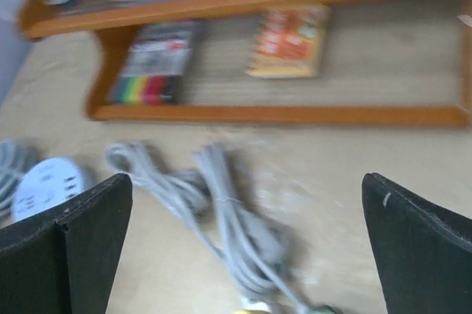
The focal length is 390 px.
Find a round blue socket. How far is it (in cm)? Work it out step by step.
Pixel: (47, 185)
Endpoints: (12, 201), (83, 166)
Size in pixels = sqrt((83 - 12)**2 + (201 - 166)**2) = 79 px
True size ~ 11.1 cm
Depth = focal length * true size / size in pixels = 390 * 11.1 / 79 = 54.8 cm
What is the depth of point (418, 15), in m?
0.437
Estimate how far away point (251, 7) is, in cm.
33.5
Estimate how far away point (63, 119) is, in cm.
62.5
